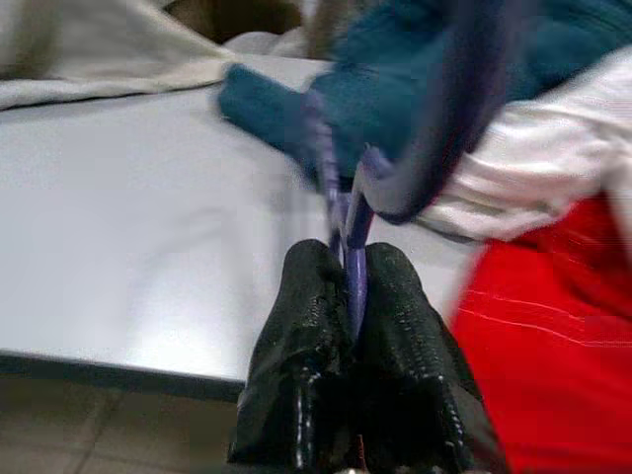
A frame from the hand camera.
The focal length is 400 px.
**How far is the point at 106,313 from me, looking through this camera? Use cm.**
Somewhere near 17.3 cm.

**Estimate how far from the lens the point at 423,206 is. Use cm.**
I'd estimate 6.1 cm.

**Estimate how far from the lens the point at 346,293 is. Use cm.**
Roughly 7.5 cm from the viewpoint.

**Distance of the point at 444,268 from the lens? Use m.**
Approximately 0.218 m.

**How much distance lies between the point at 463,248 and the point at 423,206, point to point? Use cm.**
Best guess: 18.8 cm.

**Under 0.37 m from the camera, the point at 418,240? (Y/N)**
Y

